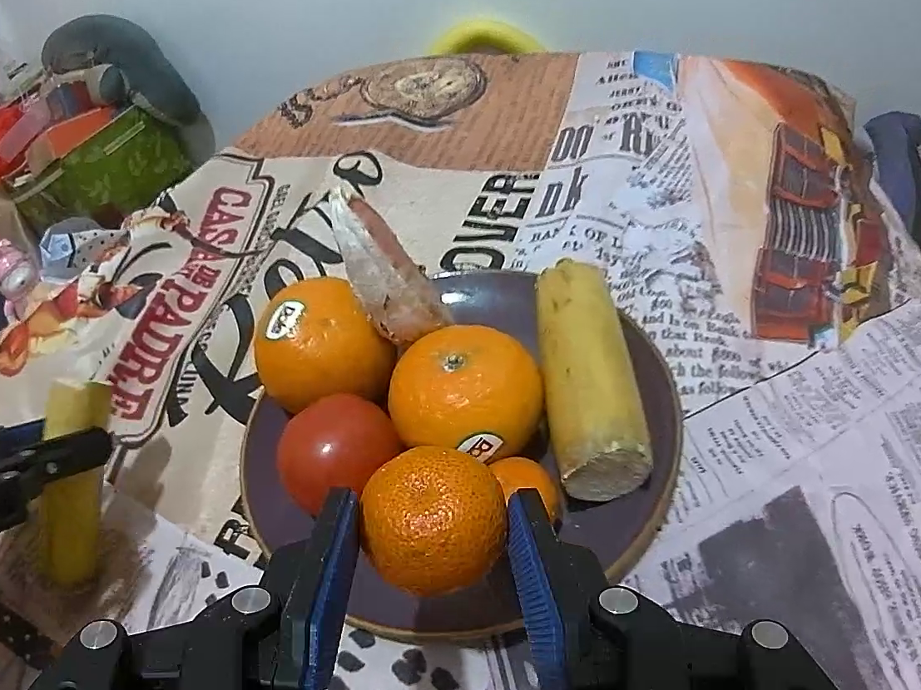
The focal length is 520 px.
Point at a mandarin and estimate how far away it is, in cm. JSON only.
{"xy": [433, 519], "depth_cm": 10.9}
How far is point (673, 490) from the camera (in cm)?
17.5
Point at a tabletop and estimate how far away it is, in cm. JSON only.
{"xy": [860, 428], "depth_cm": 17.5}
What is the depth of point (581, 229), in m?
0.31
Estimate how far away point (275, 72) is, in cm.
122.1
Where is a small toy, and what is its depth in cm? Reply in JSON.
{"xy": [12, 274], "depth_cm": 70.6}
